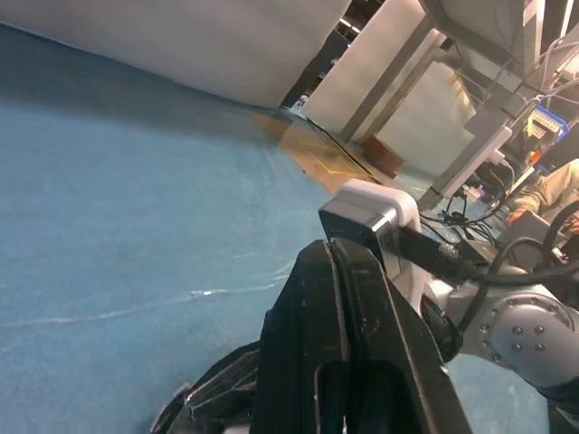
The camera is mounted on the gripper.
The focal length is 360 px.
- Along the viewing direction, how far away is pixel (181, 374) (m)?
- About 0.215 metres from the camera.
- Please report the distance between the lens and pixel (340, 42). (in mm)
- 869 millimetres.
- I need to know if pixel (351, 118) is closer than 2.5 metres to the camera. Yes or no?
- Yes.
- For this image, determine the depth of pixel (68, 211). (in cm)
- Somewhere near 26.8 centimetres.
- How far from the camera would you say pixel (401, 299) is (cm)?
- Maybe 7.0 centimetres.
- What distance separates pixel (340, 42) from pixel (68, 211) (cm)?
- Around 79.5 centimetres, point to point.
